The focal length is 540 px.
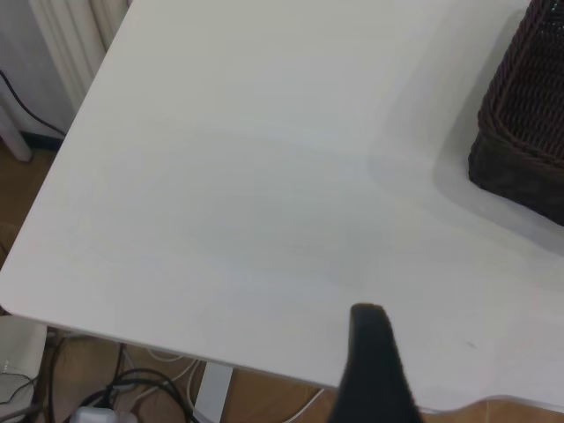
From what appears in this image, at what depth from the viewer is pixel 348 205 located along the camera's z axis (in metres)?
0.525

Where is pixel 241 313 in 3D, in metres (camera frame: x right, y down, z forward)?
(-0.041, 0.084, 0.475)

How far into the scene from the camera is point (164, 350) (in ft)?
1.523

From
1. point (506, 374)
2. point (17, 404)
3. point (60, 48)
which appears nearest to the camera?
point (506, 374)

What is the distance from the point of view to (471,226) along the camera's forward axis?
519 millimetres

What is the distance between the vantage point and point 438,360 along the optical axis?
0.462m

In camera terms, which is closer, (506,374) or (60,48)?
(506,374)

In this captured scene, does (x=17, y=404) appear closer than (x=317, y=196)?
No

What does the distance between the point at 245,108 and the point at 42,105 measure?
996 millimetres

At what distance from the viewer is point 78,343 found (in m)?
1.578

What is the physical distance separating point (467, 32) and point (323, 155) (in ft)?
0.796

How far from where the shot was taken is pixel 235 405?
1.495m

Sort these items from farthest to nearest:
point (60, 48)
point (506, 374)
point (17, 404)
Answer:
point (17, 404) → point (60, 48) → point (506, 374)

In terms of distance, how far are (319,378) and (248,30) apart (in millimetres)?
395

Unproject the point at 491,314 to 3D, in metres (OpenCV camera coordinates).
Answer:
(0.180, 0.085, 0.481)

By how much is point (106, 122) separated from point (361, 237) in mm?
287

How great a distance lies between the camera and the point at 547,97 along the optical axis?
57.5 centimetres

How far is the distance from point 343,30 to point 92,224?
1.153ft

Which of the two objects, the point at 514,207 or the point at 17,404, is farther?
the point at 17,404

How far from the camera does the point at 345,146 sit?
555 mm

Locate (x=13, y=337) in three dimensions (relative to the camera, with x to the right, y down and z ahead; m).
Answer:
(-0.778, 0.341, 1.547)

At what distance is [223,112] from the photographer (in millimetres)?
570

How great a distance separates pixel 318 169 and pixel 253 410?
111.8cm
